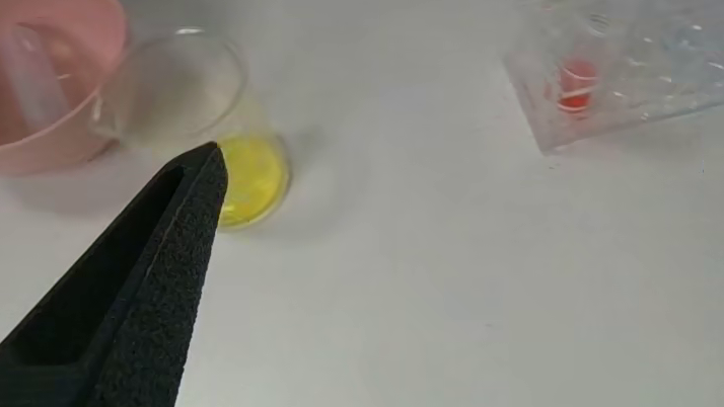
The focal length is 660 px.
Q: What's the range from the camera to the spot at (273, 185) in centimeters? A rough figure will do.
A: 44 cm.
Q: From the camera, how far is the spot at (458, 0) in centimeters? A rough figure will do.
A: 51 cm.
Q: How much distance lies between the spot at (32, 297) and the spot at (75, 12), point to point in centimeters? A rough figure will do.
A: 20 cm.
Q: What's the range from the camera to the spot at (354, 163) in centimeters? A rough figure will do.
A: 46 cm.
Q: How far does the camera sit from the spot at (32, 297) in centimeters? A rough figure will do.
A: 45 cm.
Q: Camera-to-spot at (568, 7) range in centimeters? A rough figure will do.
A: 49 cm.
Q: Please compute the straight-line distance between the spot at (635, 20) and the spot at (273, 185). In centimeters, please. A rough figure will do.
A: 30 cm.
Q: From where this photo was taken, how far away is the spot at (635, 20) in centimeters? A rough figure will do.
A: 48 cm.
